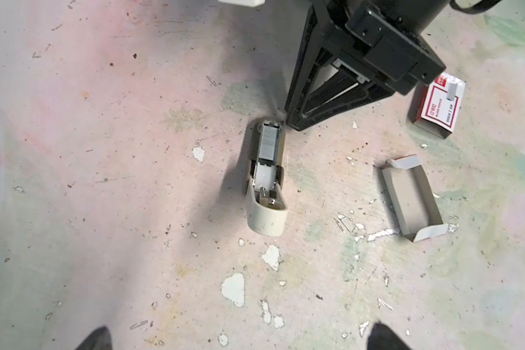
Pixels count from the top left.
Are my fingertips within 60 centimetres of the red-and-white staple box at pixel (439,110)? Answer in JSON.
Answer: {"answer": true}
